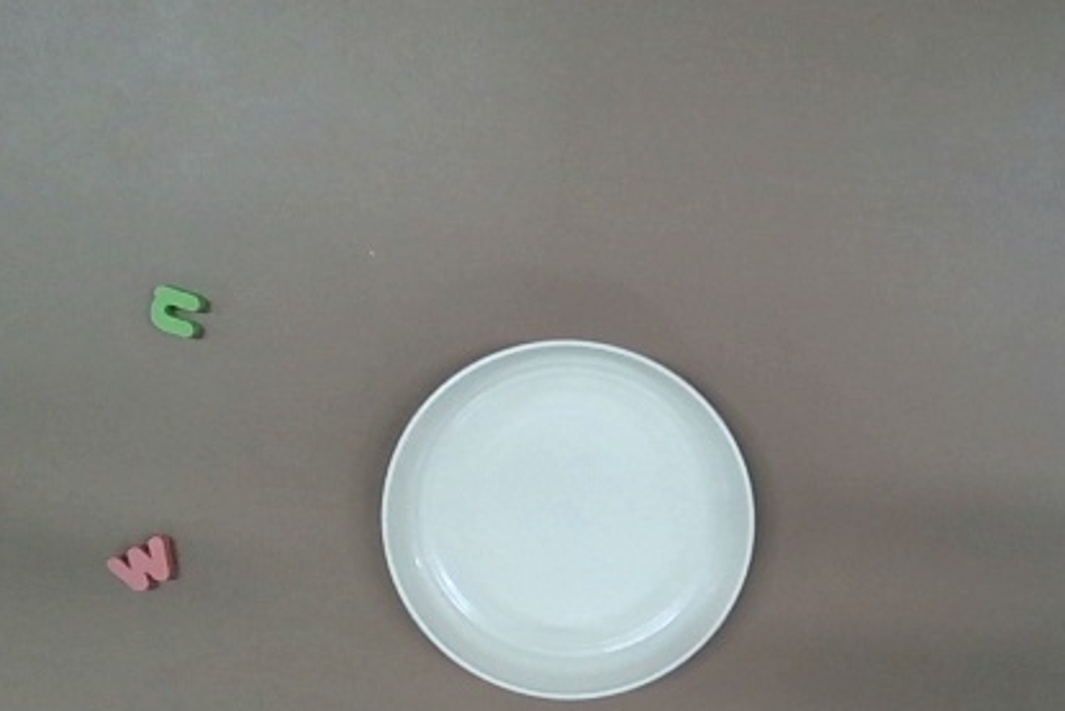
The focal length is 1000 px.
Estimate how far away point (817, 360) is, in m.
0.531
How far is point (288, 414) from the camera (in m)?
0.540
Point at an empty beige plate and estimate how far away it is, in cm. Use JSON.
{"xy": [570, 519], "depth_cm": 54.6}
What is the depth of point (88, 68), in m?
0.500
